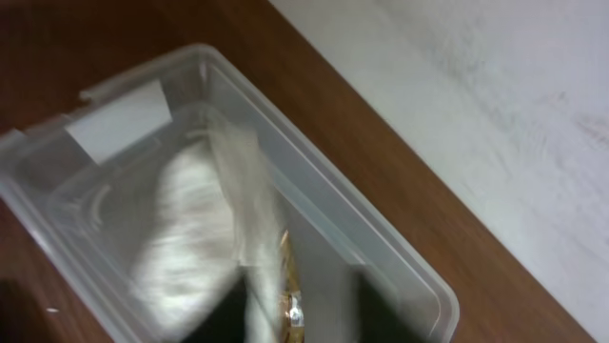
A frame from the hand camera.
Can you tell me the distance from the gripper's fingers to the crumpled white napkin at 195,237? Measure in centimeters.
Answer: 21.8 centimeters
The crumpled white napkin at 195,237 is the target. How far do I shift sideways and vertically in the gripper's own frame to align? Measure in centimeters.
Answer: 10.2 centimeters left, 10.8 centimeters down
